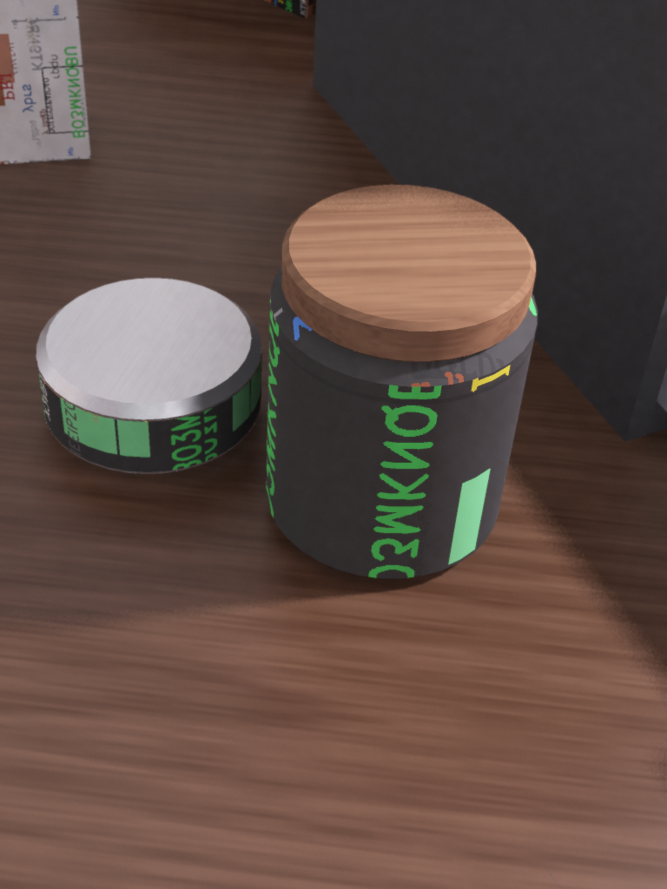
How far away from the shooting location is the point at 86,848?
35.2 cm

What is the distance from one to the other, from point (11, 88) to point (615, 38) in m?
0.30

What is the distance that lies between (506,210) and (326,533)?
191 millimetres

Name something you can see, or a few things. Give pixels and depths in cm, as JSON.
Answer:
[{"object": "jar", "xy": [396, 377], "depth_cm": 36.6}]

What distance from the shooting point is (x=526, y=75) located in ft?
1.62

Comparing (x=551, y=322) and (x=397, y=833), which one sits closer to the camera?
(x=397, y=833)

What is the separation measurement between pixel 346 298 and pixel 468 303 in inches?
1.42

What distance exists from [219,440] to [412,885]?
0.593 ft

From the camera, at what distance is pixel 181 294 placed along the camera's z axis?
49.0 centimetres

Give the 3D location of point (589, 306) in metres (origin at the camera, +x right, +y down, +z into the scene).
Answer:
(0.102, -0.055, 0.492)

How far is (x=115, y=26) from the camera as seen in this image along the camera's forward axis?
0.74 m

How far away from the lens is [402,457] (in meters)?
0.39

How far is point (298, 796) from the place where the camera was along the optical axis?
14.49 inches

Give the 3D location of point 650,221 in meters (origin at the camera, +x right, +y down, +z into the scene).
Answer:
(0.113, -0.080, 0.442)

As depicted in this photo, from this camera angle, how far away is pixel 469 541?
42.8 centimetres

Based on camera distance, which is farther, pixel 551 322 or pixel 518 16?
pixel 551 322

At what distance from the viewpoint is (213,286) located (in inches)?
21.84

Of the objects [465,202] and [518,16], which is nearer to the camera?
[465,202]
